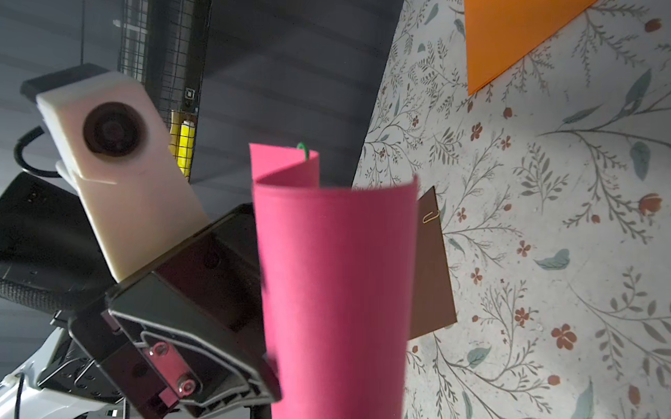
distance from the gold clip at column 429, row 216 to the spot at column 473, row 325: 13.0 cm.
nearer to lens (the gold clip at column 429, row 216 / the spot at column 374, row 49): The gold clip at column 429, row 216.
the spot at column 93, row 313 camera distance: 17.9 cm.
